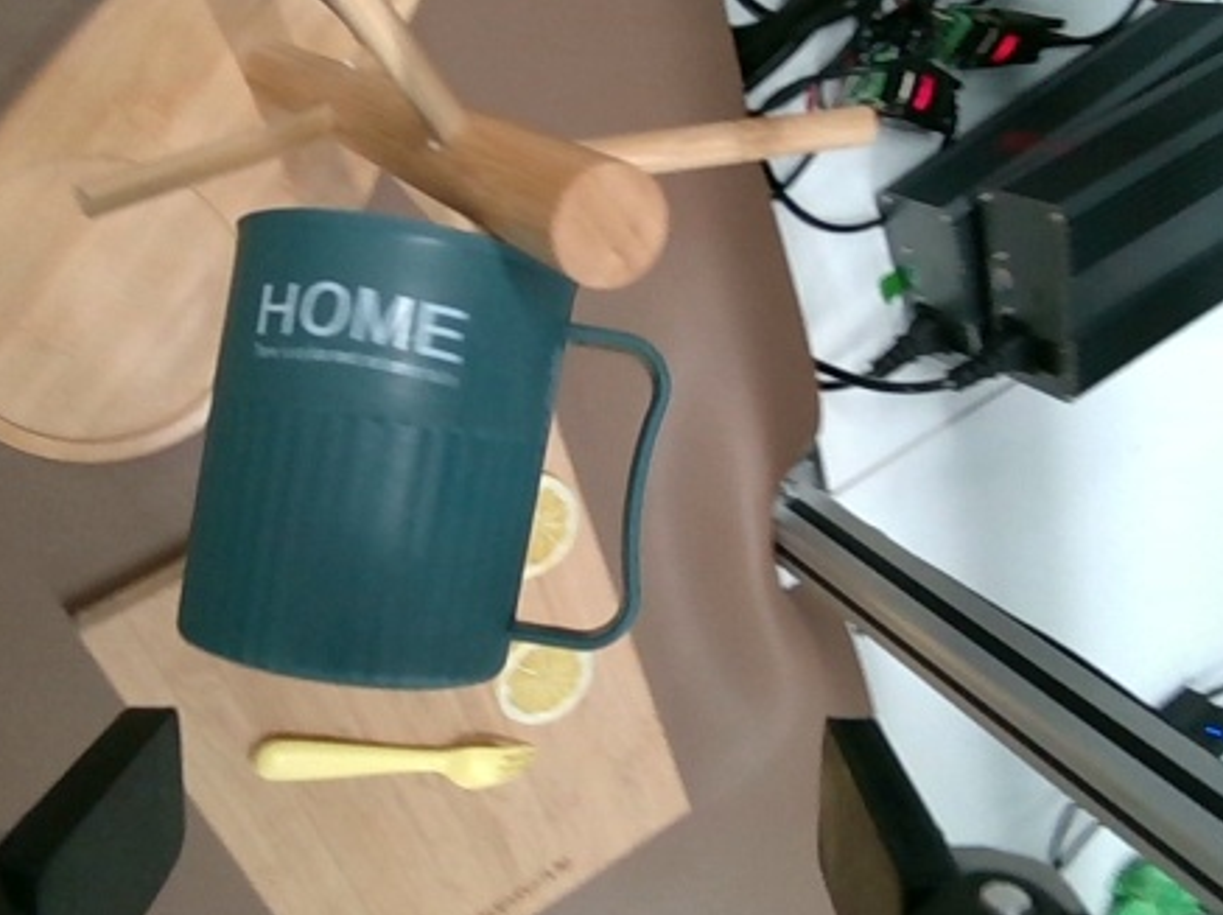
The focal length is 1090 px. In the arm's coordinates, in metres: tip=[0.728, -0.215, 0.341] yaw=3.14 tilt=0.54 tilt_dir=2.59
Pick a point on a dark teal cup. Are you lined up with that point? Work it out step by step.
Dark teal cup: pixel (390, 348)
Going straight down, the gripper lands at: (365, 570)
Gap right in the picture: about 0.013 m
Gap up in the picture: about 0.043 m
Picture right, in the arm's axes = (cos(yaw), sin(yaw)) = (cos(3.14), sin(3.14)) = (-1.000, 0.002)
Picture up, in the arm's axes = (-sin(yaw), cos(yaw)) = (-0.002, -1.000)
Move = gap right * picture right + gap up * picture up = 0.013 * (-1.000, 0.002) + 0.043 * (-0.002, -1.000) = (-0.013, -0.043) m
Target = tip + move = (0.728, -0.215) + (-0.013, -0.043) = (0.715, -0.258) m
Length of the move = sqrt((-0.013)^2 + (-0.043)^2) = 0.045 m
Lined up (within 0.02 m)? 0.045 >= 0.02, so no
